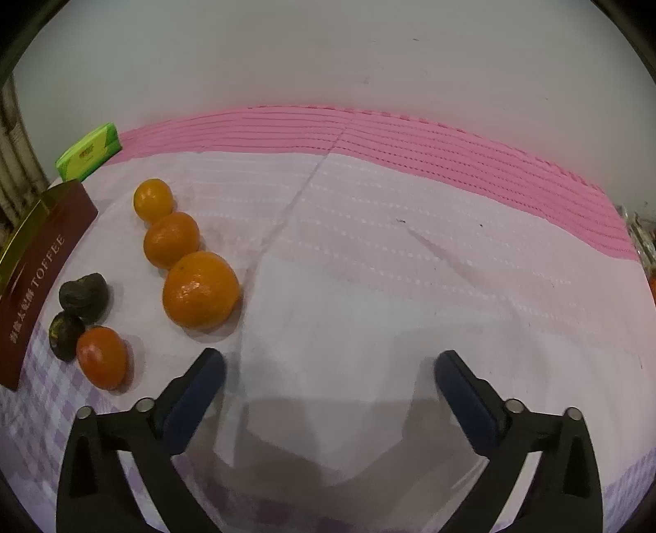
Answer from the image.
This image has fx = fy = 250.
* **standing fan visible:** N.
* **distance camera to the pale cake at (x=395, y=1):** Not in frame.
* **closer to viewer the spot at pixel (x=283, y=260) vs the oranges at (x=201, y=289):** The oranges at (x=201, y=289).
